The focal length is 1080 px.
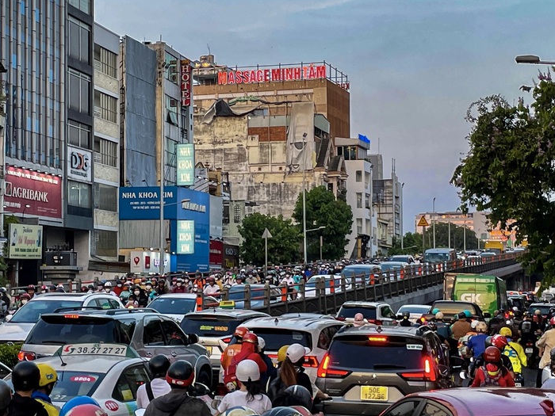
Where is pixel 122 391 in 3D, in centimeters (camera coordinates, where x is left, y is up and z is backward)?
(166, -197, -1147)

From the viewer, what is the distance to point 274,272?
60.9 m

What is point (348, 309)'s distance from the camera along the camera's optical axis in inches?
1108

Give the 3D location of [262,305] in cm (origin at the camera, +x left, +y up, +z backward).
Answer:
(50, -316, -3488)

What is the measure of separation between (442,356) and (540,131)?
12.7 metres

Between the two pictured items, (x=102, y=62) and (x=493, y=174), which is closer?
(x=493, y=174)

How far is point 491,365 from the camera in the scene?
37.4ft

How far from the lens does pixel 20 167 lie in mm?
60564

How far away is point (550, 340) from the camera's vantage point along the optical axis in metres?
17.5

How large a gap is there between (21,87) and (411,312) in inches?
1434

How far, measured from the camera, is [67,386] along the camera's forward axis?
1127 centimetres

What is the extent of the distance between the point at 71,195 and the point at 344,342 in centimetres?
5682

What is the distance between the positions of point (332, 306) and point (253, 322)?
2521 centimetres

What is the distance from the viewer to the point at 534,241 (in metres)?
27.4

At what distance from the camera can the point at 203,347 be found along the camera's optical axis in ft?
60.3

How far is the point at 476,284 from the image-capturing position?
39979 mm

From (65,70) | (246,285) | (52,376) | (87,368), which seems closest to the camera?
(52,376)

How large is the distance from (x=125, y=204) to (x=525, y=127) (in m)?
52.5

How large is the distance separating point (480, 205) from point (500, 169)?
161cm

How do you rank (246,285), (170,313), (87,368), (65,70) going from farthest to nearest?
(65,70) → (246,285) → (170,313) → (87,368)

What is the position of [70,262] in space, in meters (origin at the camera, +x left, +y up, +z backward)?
(12.15, -3.22, -63.22)

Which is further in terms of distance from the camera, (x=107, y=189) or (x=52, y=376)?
(x=107, y=189)

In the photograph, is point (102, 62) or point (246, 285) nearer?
point (246, 285)
